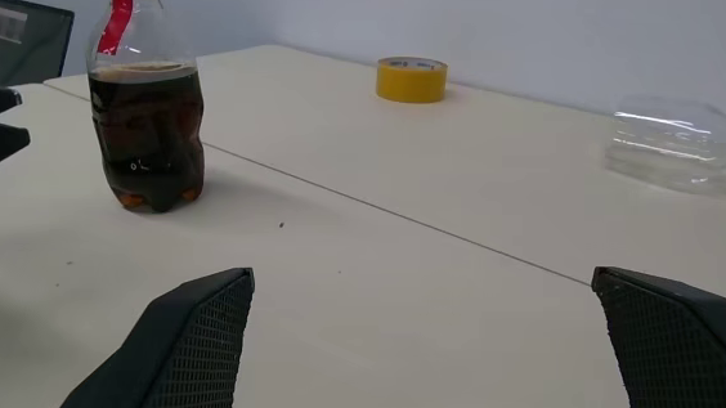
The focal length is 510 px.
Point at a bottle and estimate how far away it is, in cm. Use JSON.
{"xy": [144, 88], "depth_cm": 30.3}
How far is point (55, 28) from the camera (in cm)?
77.7
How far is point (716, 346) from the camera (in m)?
0.068
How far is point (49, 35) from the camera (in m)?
0.782
